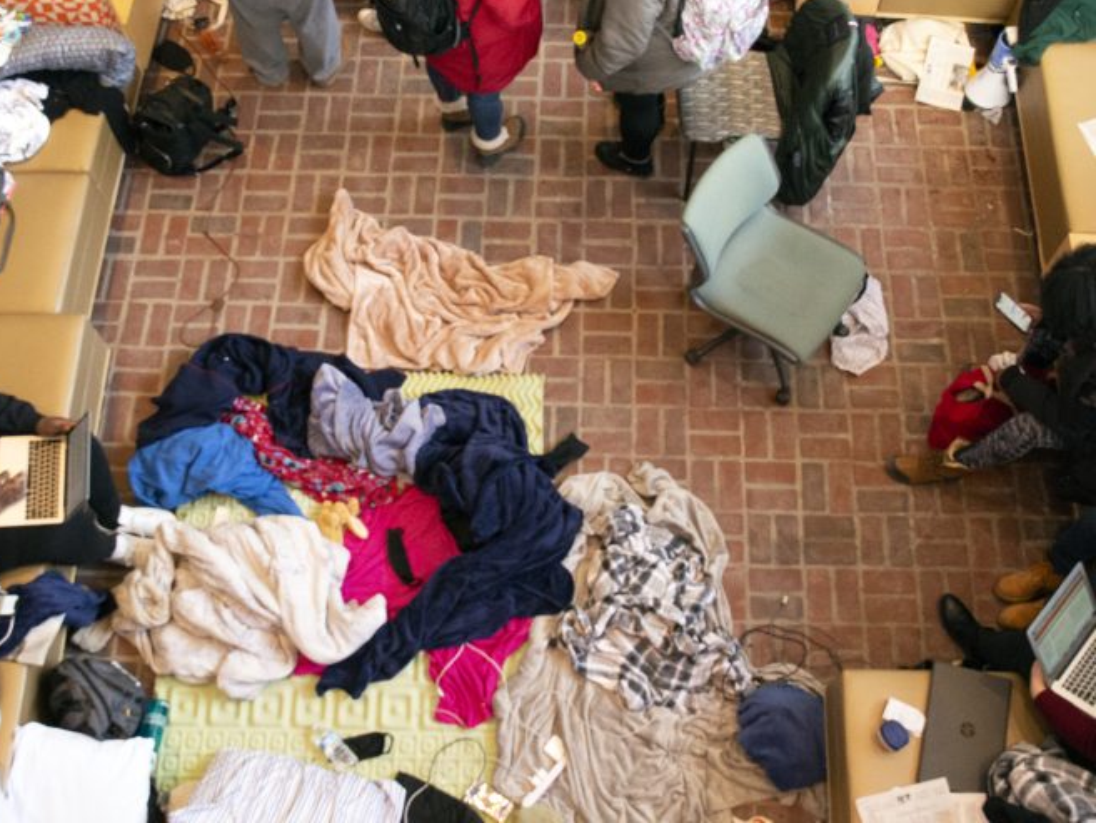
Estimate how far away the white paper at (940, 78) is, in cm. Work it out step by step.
Opposite edges: (952, 40), (936, 108)
Real size ≈ 33.7 cm
Apparent size = √((952 - 936)² + (108 - 40)²) = 70 px
Focal length ≈ 1130 px
Depth = focal length · real size / apparent size = 1130 · 33.7 / 70 = 544.0 cm
